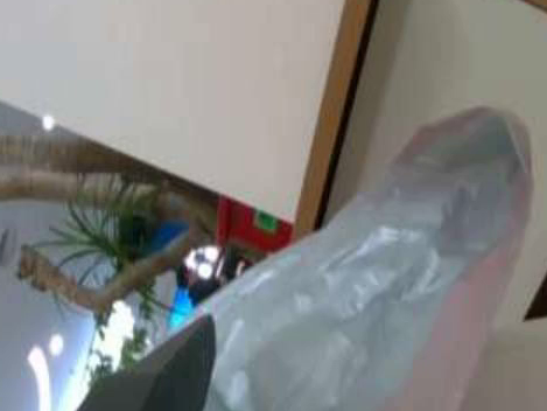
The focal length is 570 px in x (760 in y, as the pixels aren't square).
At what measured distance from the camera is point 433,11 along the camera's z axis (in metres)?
0.31

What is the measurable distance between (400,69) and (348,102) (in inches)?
1.29

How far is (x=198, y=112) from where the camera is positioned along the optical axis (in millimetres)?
776

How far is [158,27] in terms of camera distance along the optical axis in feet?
2.43

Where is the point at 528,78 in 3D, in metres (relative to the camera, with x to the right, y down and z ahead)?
(0.145, -0.054, 0.311)

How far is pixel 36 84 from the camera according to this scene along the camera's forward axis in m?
0.81

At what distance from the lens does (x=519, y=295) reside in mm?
370

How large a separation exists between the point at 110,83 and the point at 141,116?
0.05 metres

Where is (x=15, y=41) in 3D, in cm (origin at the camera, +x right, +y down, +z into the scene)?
(-32.0, -15.2, 78.9)

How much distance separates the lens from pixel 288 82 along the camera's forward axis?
2.400ft

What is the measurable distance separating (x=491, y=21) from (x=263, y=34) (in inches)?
17.28

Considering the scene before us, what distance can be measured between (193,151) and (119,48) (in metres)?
0.13

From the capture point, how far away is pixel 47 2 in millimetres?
759

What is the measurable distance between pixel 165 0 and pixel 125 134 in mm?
159

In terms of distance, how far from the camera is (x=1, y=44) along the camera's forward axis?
797 mm

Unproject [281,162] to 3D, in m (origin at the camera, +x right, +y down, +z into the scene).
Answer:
(0.014, -0.042, 0.780)

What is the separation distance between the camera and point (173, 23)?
2.407ft
